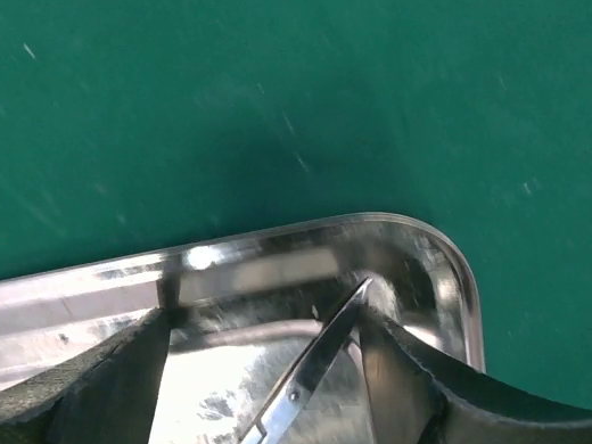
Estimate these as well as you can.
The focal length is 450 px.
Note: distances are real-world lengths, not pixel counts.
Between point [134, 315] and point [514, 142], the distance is 13.4 cm.
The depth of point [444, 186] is 14.0 cm.
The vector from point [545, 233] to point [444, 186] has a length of 3.8 cm.
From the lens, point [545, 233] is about 14.3 cm away.
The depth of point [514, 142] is 13.7 cm.
